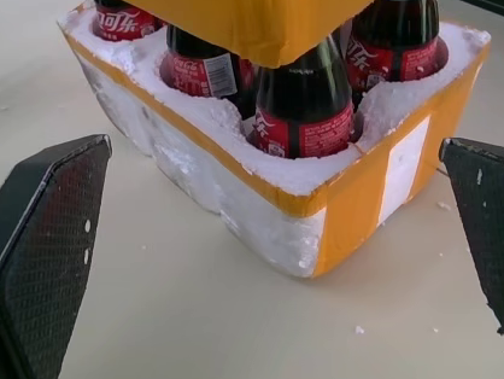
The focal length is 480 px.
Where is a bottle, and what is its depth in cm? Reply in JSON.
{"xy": [304, 109], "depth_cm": 23.2}
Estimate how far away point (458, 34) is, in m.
0.28
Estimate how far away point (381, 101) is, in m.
0.26
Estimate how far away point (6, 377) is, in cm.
6.3
